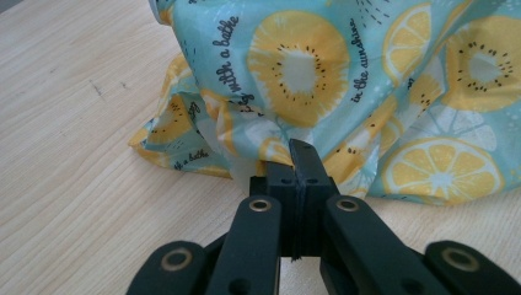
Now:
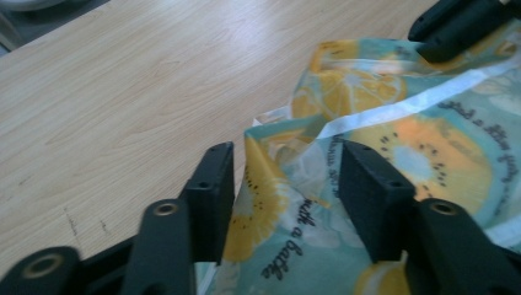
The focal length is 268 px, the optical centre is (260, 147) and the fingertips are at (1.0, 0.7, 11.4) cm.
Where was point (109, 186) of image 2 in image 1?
[127, 60]
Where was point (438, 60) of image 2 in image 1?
out of view
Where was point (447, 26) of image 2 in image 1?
out of view
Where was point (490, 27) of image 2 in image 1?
out of view
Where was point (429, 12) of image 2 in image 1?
out of view
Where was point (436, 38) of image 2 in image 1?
out of view
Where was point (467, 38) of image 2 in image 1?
out of view
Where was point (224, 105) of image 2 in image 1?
out of view
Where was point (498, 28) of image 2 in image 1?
out of view
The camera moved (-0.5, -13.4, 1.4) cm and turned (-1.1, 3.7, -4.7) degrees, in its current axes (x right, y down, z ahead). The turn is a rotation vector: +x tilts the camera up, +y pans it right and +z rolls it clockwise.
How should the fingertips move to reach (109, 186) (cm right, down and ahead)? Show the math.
In image 1: (127, 60)
Lens distortion: small
Corrected for the turn = (127, 60) rotated by (1.1, -3.7, 4.7) degrees = (112, 39)
Parallax in y = 39 - 186 = -147 px
Pixels from centre = 39 - 147 = -108 px
Depth = (focal length * move down - pixels from centre * move ahead) / parallax = (268 * (-13.4) - (-108) * 1.4) / (-147) = (-3591.2 - (-151.2)) / (-147) = -3440 / (-147) = 23.4 cm
Right of the camera = (x - centre x) * depth / focal length = (109 - 260) * 23.4 / 268 = -13.2 cm
Down from the camera = (y - centre y) * depth / focal length = (186 - 147) * 23.4 / 268 = 3.4 cm
Offset = (right, down, depth) - fingertips = (-13.2, 3.4, 23.4) - (1.0, 0.7, 11.4) = (-14.2, 2.7, 12.0) cm
Between the fingers? no
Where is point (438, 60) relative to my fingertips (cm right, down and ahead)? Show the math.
In image 1: out of view, so can't triangulate
Depth by eye ~ 15.8 cm
Right of the camera = (x - centre x) * depth / focal length = (438 - 260) * 15.8 / 268 = 10.5 cm
Down from the camera = (y - centre y) * depth / focal length = (60 - 147) * 15.8 / 268 = -5.1 cm
Offset = (right, down, depth) - fingertips = (10.5, -5.1, 15.8) - (1.0, 0.7, 11.4) = (9.5, -5.8, 4.4) cm
Between the fingers? no
